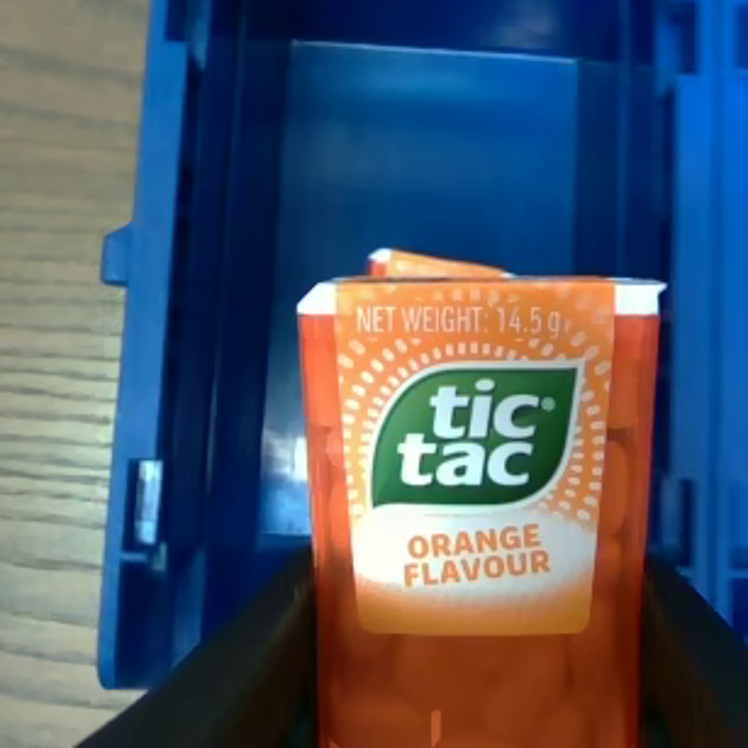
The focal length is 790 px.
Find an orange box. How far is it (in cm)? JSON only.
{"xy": [476, 378], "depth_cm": 8.1}
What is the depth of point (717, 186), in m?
0.14
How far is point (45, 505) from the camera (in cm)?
20.1
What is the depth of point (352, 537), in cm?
8.0
